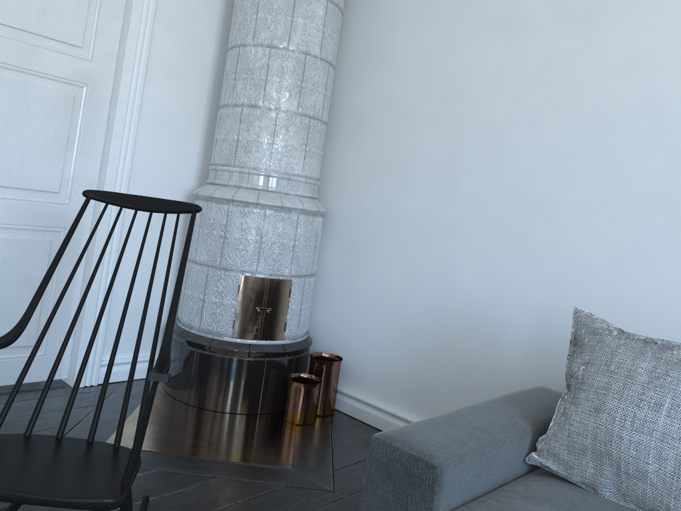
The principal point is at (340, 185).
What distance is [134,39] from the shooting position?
297 cm

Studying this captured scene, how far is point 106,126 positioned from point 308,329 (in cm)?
155

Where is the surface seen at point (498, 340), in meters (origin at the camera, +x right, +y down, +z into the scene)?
(0.69, 0.68, 2.55)

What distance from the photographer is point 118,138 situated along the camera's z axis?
295 cm

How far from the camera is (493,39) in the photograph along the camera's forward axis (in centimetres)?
275

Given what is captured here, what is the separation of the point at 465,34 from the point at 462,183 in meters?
0.73

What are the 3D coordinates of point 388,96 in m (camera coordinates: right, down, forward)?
(0.26, -0.48, 3.15)

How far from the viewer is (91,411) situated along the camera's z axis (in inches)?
106

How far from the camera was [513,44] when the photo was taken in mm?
2677

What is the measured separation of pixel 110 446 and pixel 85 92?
1868 millimetres

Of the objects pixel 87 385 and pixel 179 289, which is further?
pixel 87 385

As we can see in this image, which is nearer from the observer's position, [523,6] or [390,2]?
[523,6]

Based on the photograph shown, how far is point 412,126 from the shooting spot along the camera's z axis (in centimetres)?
301

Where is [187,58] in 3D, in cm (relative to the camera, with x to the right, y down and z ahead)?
(-85, -70, 323)

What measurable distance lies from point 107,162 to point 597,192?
7.47 ft

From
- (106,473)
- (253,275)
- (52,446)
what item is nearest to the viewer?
(106,473)

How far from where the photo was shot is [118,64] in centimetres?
298

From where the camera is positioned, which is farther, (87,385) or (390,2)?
(390,2)

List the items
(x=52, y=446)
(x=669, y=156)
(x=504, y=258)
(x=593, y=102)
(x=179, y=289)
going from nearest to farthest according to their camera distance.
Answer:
(x=52, y=446) → (x=179, y=289) → (x=669, y=156) → (x=593, y=102) → (x=504, y=258)

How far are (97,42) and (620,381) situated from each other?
2.68m

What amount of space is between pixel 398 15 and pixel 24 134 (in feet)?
6.42

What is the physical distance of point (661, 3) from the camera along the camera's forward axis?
7.45 ft

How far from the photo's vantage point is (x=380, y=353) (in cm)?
297
